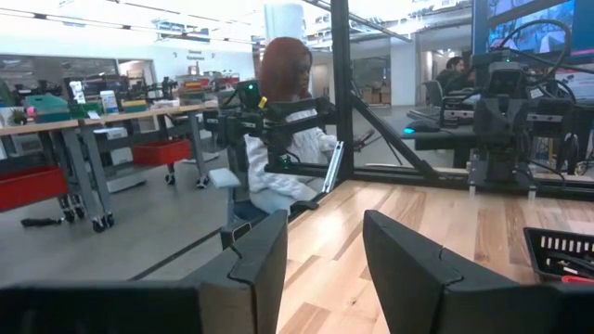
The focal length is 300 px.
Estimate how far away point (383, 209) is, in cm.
63.2
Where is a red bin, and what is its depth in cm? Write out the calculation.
Pixel: (155, 153)
Edge pixels: (133, 156), (190, 150)
Apparent size = √((190 - 133)² + (156 - 150)²) = 57 px
Real size ≈ 55.7 cm
Distance = focal length × real size / apparent size = 300 × 55.7 / 57 = 293.2 cm
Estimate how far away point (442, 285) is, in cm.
5.9
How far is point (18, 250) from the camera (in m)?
2.26
